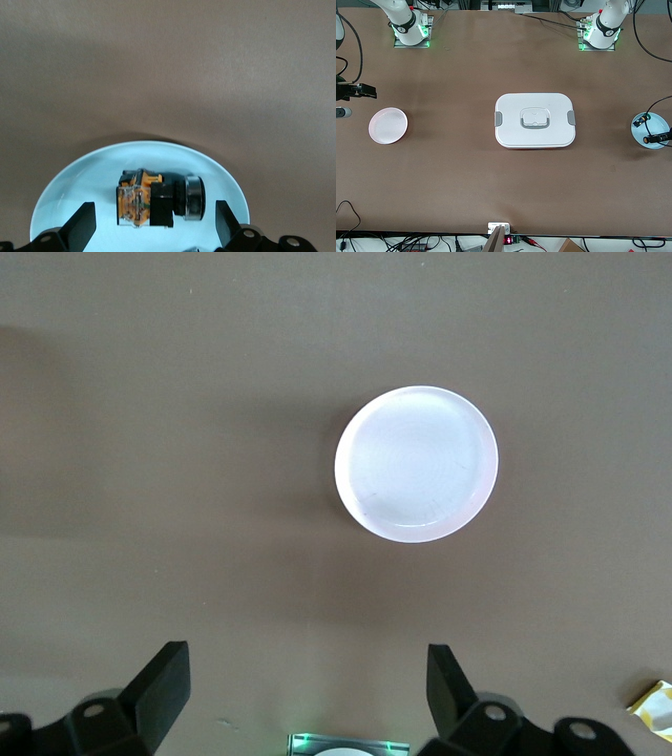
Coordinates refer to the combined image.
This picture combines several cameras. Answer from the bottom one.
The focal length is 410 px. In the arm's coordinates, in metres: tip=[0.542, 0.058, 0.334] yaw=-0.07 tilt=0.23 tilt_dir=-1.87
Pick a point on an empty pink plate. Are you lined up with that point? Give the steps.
Empty pink plate: pixel (416, 462)
Where the gripper would land: (341, 463)
Error right in the picture ≈ 0.087 m
Error up in the picture ≈ 0.000 m
Picture right, in the arm's axes = (cos(yaw), sin(yaw)) = (cos(-0.07), sin(-0.07)) = (0.998, -0.070)
Picture up, in the arm's axes = (-sin(yaw), cos(yaw)) = (0.070, 0.998)
Move = error right · picture right + error up · picture up = 0.087 · (0.998, -0.070) + 0.000 · (0.070, 0.998) = (0.087, -0.006) m
Target = tip + move = (0.542, 0.058) + (0.087, -0.006) = (0.629, 0.052) m
Length of the move = √(0.087² + (-0.006)²) = 0.087 m
Lined up (within 0.02 m)? 0.087 ≥ 0.02, so no
